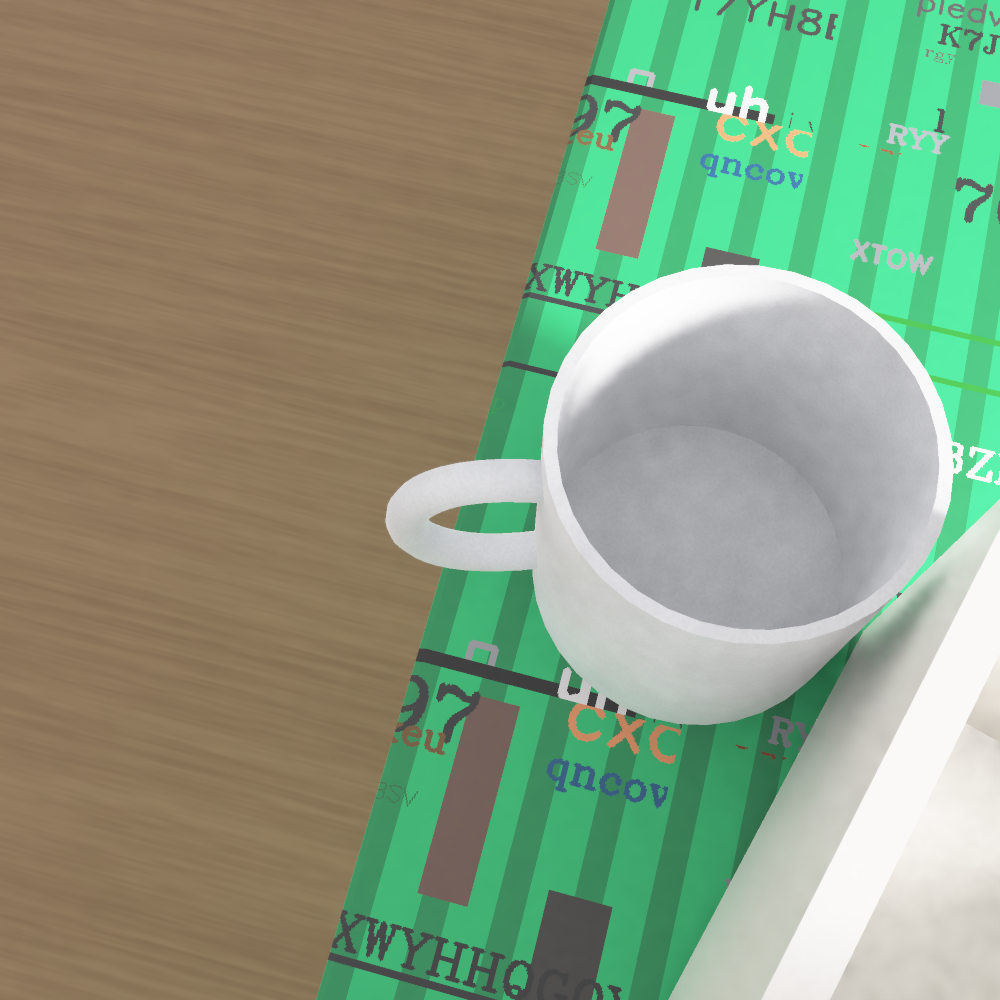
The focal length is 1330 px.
What's the distance to the mug at (712, 491) from the camera position? I need it in centimetres. Leave out the unit.
37

For this image, determine the depth of pixel (894, 998). I need it in centimetres. Leave out the unit.
33

How far is pixel (640, 667) from where the picture was taken? I need it in centimetres. Leave out the unit.
31

Pixel (515, 257) is how far from the camera? I need it in centimetres. Leave out the unit.
116

Say whether pixel (802, 812) sits closer to the lens than pixel (763, 498) does. Answer yes or no.
yes

Range to pixel (764, 481)? I need it in centimetres. Leave out the unit.
37

